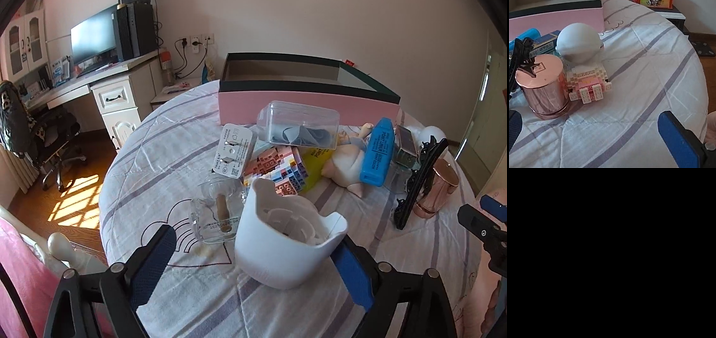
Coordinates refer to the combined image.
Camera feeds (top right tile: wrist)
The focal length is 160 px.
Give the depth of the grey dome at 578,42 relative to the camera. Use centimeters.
About 15.5 cm.
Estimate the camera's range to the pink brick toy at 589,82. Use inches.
About 6.2 in.
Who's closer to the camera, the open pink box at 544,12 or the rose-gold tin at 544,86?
The rose-gold tin.
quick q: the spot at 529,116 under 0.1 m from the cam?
No.
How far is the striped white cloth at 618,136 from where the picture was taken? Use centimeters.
About 14.0 cm.
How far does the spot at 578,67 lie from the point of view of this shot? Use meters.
About 0.170 m.
